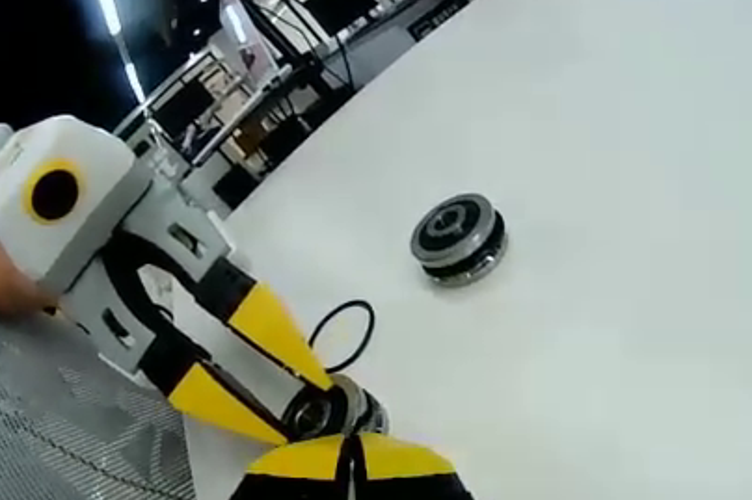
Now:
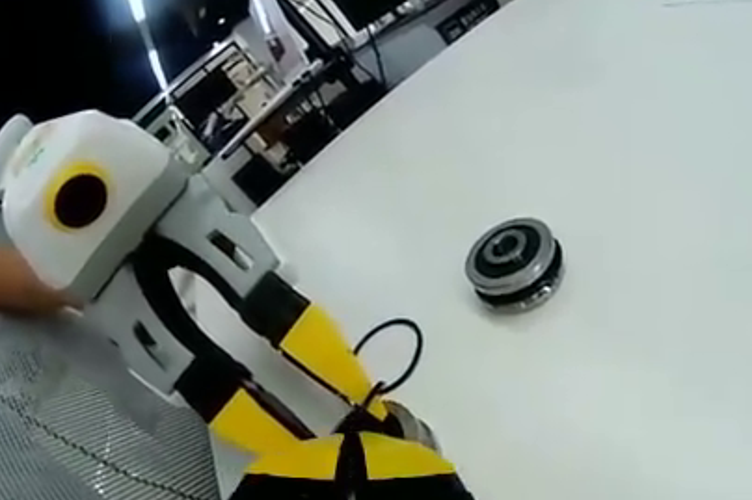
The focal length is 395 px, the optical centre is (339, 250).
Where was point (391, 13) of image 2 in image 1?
[364, 17]
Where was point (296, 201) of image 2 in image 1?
[266, 201]
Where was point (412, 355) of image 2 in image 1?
[364, 333]
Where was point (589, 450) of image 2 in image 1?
[533, 412]
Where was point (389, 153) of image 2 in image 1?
[353, 149]
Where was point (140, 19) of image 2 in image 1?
[115, 32]
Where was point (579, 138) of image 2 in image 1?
[529, 118]
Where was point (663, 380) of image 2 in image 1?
[609, 337]
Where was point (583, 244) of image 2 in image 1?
[528, 215]
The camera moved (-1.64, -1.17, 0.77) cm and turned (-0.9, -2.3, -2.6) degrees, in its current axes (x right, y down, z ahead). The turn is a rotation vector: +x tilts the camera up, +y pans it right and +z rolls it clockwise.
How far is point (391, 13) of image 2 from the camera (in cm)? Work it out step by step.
Same point in image 1: (364, 17)
Lens distortion: too large to triangulate
Estimated depth ≈ 230.3 cm
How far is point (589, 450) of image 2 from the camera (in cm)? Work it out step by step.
Same point in image 1: (533, 412)
Lens distortion: too large to triangulate
Estimated depth ≈ 9.1 cm
